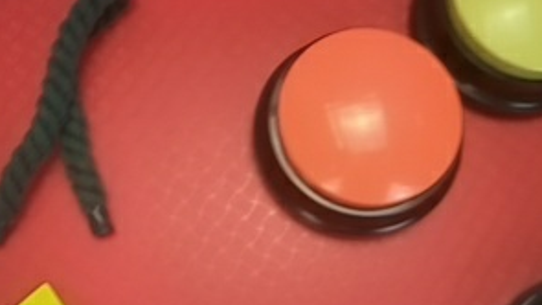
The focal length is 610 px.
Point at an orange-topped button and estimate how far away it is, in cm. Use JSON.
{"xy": [366, 116], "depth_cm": 22.8}
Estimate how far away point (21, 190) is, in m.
0.241
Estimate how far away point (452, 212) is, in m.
0.258
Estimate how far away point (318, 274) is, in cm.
25.1
